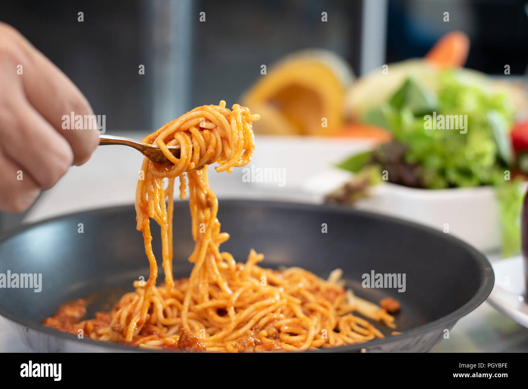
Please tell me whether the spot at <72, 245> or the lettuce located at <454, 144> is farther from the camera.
the lettuce located at <454, 144>

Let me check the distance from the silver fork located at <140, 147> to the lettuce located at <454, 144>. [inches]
approximately 12.6 inches

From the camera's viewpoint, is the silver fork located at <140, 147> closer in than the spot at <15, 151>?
no

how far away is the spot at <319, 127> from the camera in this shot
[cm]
approximately 102.1 centimeters

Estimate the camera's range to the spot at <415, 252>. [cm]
approximately 57.6 centimeters

